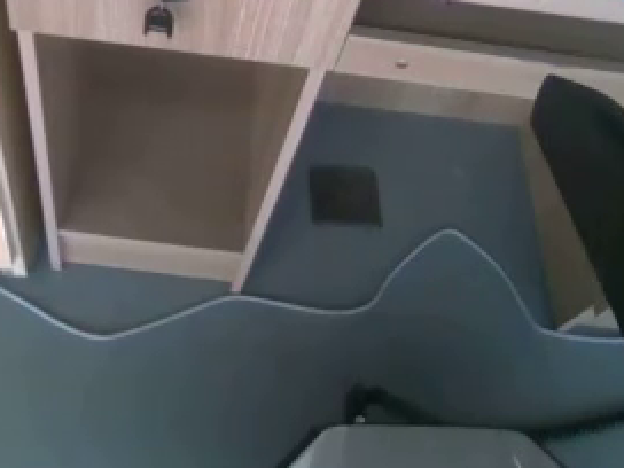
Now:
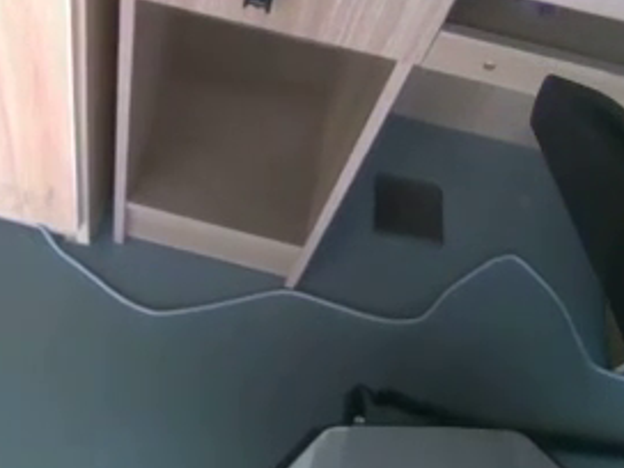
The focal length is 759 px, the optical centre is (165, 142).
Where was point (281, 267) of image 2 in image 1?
[224, 273]
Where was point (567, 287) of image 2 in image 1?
[506, 255]
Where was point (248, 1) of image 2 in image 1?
[149, 26]
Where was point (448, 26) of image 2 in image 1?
[355, 29]
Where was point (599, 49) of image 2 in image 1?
[507, 36]
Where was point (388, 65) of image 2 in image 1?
[301, 73]
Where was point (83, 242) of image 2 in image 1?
[20, 274]
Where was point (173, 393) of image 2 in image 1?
[129, 418]
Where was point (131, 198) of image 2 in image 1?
[63, 226]
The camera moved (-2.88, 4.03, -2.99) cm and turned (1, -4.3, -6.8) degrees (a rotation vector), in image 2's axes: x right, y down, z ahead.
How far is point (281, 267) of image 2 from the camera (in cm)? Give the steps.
Match in image 1: (224, 273)
Lens distortion: small
Without the rotation = (224, 273) rotated by (-1, 4.3, 6.8) degrees = (265, 297)
Shift in y = 297 - 267 = 30 px
Pixels from centre = 297 - 142 = 155 px
Depth = (focal length × move down - pixels from centre × move ahead) / shift = (759 × 4.03 - 155 × (-2.99)) / 30 = (3058.77 - (-463.45)) / 30 = 3522.22 / 30 = 117.4 cm
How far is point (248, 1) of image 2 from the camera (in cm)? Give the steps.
Match in image 1: (149, 26)
Lens distortion: small
Without the rotation = (149, 26) rotated by (-1, 4.3, 6.8) degrees = (219, 42)
Shift in y = 42 - 1 = 41 px
Pixels from centre = 42 - 142 = -100 px
Depth = (focal length × move down - pixels from centre × move ahead) / shift = (759 × 4.03 - (-100) × (-2.99)) / 41 = (3058.77 - 299) / 41 = 2759.77 / 41 = 67.3 cm
